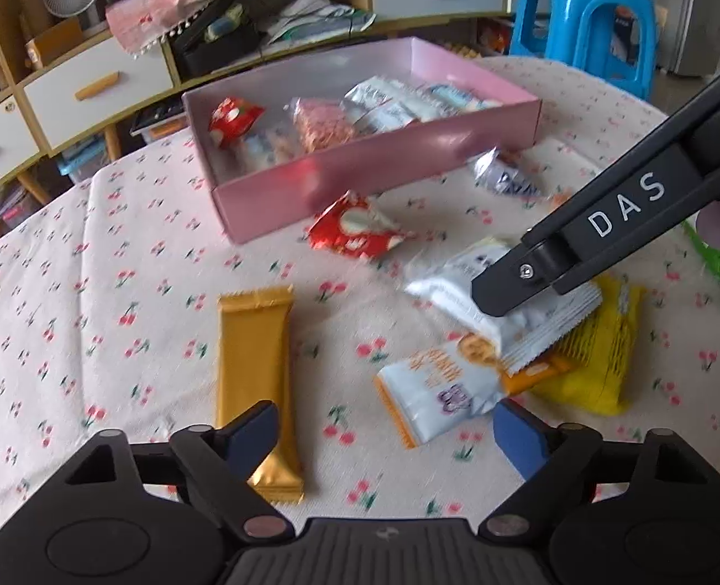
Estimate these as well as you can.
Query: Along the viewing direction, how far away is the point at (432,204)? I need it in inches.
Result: It's roughly 10.5 inches from the lens.
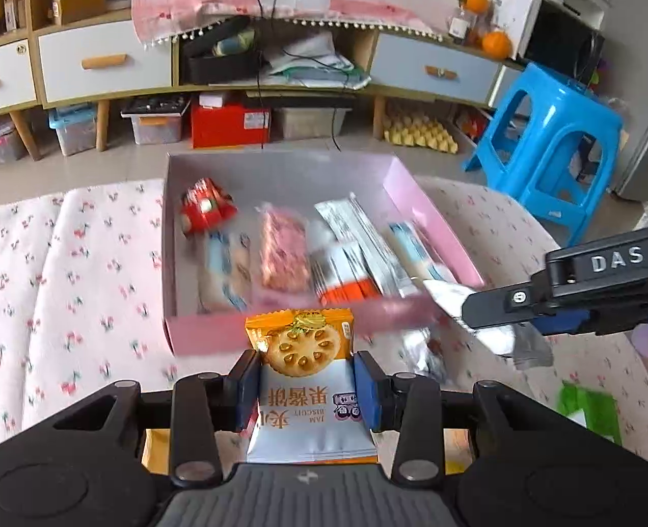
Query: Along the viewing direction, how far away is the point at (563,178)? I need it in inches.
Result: It's roughly 44.3 inches from the lens.
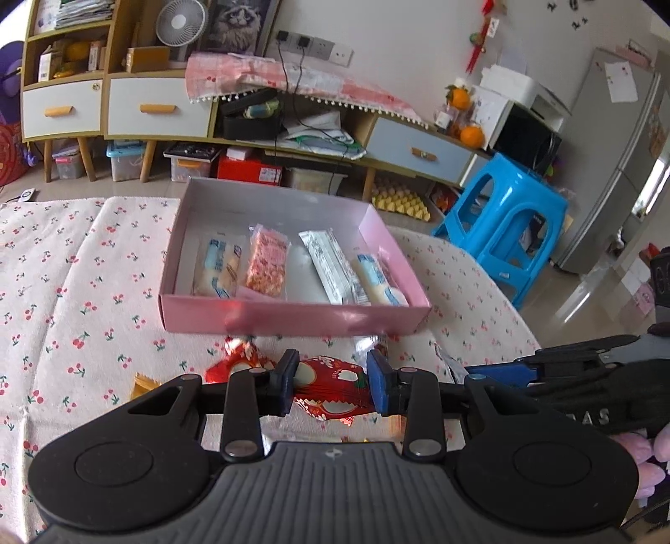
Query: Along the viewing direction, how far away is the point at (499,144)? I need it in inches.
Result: It's roughly 44.1 inches from the lens.
